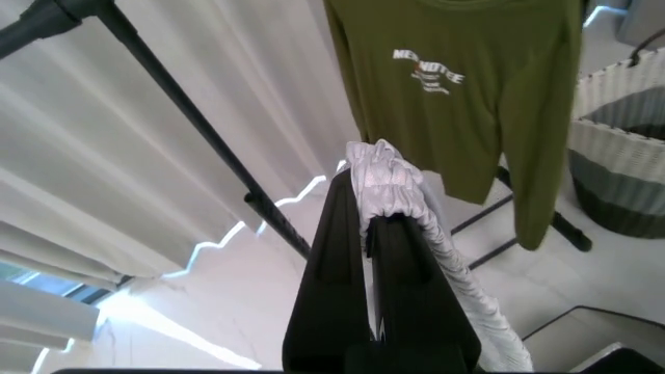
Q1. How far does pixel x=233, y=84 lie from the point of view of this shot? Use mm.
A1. 1153mm, roughly.

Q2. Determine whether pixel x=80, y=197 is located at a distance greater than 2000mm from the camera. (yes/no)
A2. No.

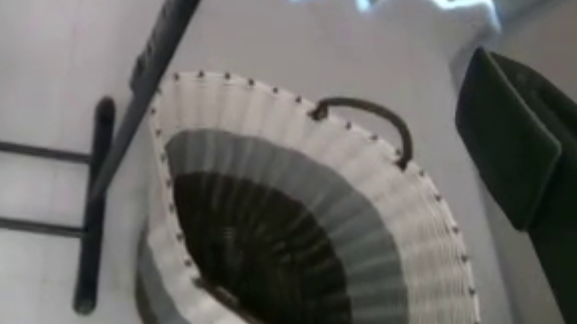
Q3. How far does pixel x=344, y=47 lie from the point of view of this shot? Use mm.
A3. 1597mm, roughly.

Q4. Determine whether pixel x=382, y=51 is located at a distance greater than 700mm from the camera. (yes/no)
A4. Yes.

